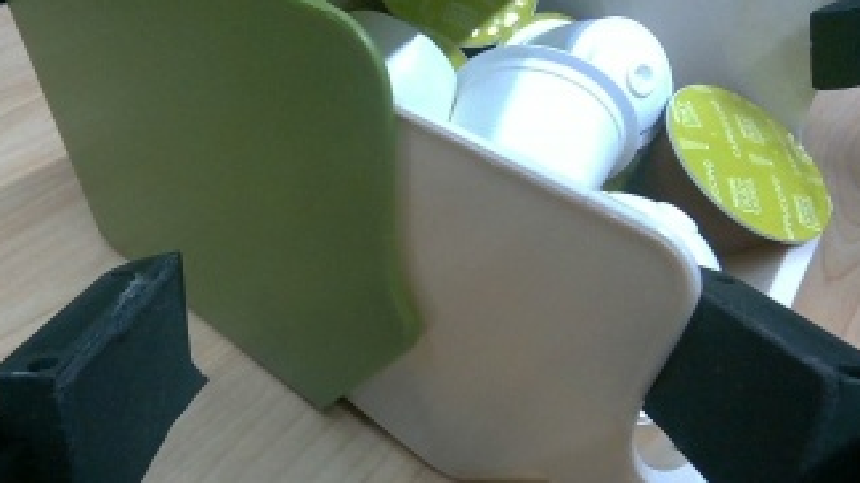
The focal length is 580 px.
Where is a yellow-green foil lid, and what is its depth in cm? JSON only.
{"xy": [747, 163], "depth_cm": 16.5}
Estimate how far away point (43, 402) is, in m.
0.064
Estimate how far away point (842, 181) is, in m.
0.278
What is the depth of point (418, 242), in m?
0.096
